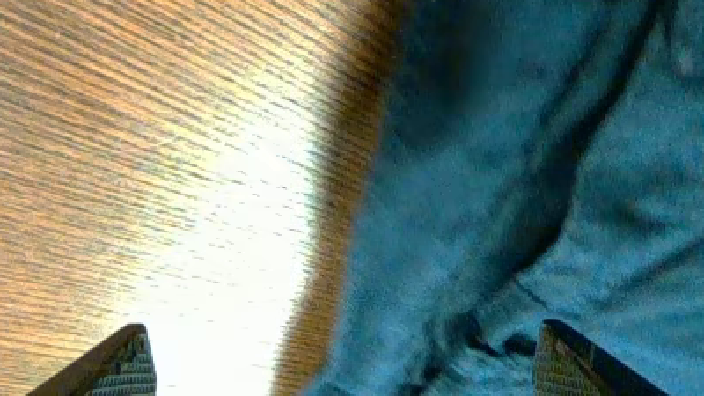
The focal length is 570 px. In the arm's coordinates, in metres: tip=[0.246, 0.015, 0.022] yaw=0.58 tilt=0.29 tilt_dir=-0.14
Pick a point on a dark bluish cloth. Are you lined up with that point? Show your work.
Dark bluish cloth: pixel (641, 187)
Spot straight below the gripper: (307, 203)
Error right in the image ≈ 0.083 m
Error up in the image ≈ -0.007 m, ignoring height (the point only appears above the landing spot because of the viewpoint)
Image right, in the arm's axes = (cos(yaw), sin(yaw)) = (cos(0.58), sin(0.58)) = (0.836, 0.548)
Image up, in the arm's axes = (-sin(yaw), cos(yaw)) = (-0.548, 0.836)
Move = error right × image right + error up × image up = 0.083 × (0.836, 0.548) + (-0.007) × (-0.548, 0.836) = (0.073, 0.040) m
Target = tip + move = (0.246, 0.015) + (0.073, 0.040) = (0.319, 0.055) m
Distance to move = √(0.073² + 0.040²) = 0.083 m
Lined up (within 0.02 m)? 0.083 ≥ 0.02, so no
